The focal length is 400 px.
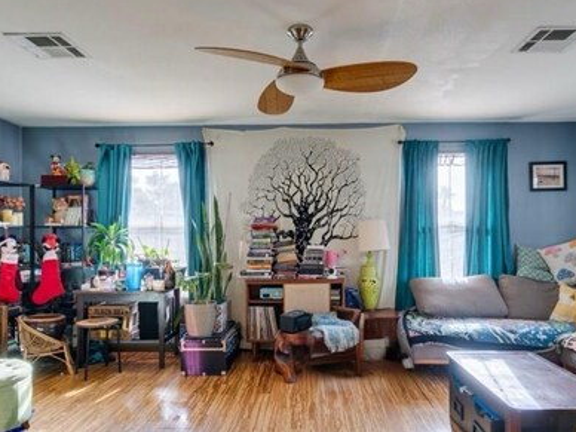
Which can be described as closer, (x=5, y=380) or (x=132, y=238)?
(x=5, y=380)

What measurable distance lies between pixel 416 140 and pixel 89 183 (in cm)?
349

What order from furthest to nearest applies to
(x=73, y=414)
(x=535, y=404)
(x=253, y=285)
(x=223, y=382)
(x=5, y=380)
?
(x=253, y=285), (x=223, y=382), (x=73, y=414), (x=5, y=380), (x=535, y=404)

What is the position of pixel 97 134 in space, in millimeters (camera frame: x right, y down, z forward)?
(-2096, -896, 4586)

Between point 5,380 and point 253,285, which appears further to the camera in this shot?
point 253,285

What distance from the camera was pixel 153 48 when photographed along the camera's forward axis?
262 centimetres

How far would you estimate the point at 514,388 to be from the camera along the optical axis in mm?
2059

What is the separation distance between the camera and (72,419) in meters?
2.74

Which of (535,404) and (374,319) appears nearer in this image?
(535,404)

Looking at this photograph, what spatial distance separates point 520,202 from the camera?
167 inches

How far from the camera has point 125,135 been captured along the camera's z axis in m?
4.56

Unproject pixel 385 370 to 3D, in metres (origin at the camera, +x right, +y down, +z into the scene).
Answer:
(0.91, 1.43, 3.62)

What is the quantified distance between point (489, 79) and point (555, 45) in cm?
60

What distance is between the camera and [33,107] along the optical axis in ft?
12.8

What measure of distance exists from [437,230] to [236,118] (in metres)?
2.45

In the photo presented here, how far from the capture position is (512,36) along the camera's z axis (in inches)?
94.1

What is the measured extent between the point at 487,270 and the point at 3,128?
5311 mm

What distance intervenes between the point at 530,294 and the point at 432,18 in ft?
9.68

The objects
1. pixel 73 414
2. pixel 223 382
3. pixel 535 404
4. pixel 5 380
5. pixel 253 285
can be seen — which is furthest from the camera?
pixel 253 285

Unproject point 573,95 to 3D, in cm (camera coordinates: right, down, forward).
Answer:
(252, -106, 344)

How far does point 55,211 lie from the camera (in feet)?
14.1

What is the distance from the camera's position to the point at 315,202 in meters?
4.34

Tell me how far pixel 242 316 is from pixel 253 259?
2.34 ft
